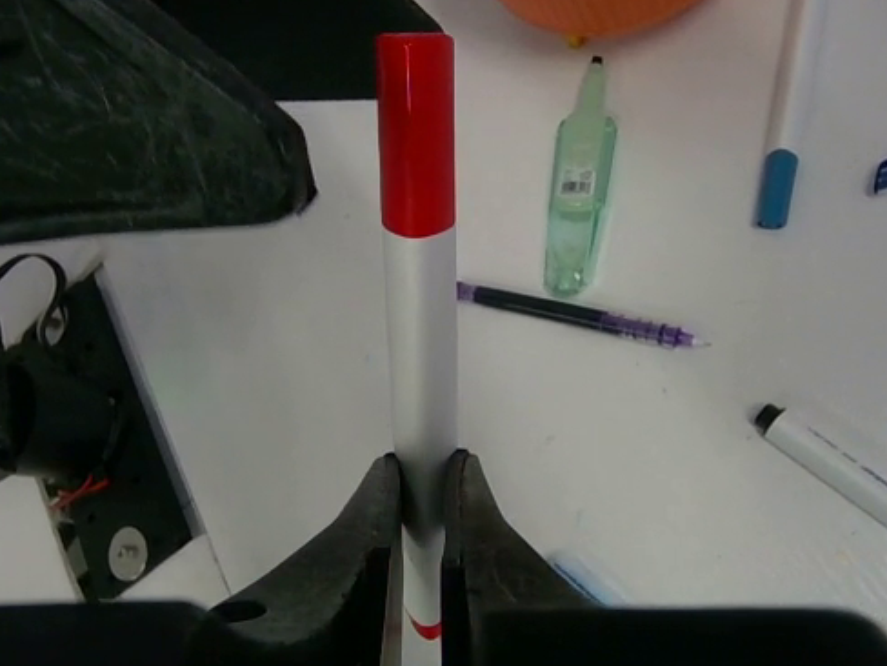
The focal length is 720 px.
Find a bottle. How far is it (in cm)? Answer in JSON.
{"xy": [588, 135], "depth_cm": 32.4}
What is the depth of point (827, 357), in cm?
27.5
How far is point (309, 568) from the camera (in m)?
0.088
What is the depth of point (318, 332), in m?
0.384
